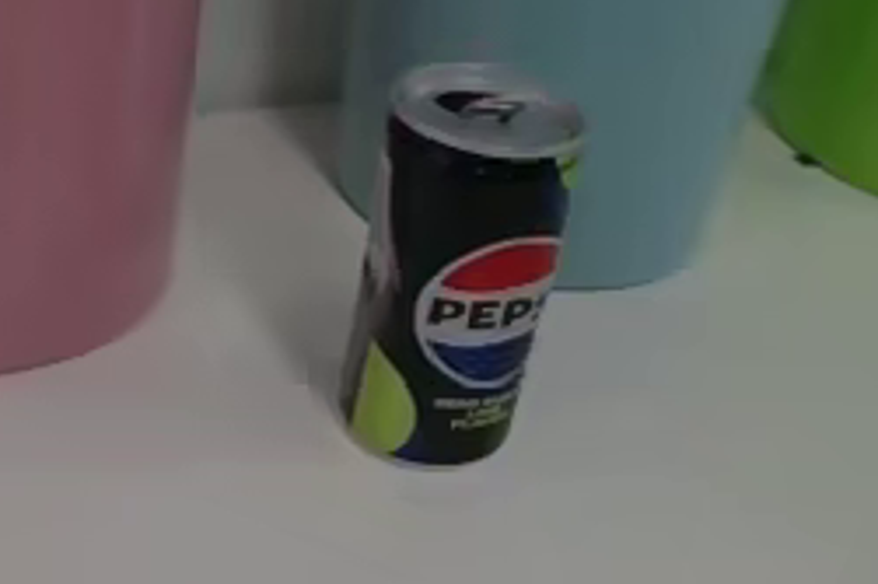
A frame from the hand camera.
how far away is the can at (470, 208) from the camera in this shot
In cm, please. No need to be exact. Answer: 35 cm
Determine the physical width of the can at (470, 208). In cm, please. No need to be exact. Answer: 5 cm
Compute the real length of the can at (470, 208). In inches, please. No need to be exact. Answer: 4 in
